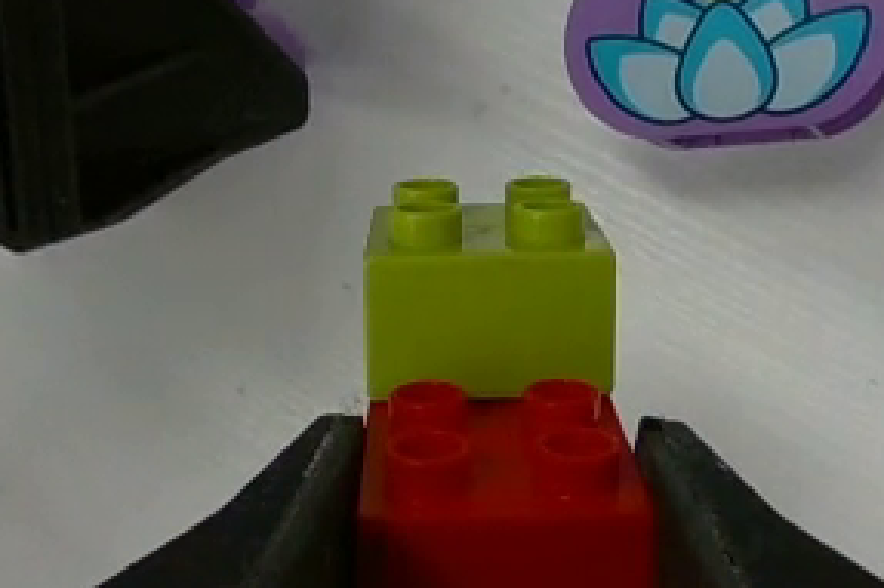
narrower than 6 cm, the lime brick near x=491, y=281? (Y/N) Y.
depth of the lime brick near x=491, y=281 15.1 cm.
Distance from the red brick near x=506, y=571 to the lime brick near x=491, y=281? 4.0 cm.
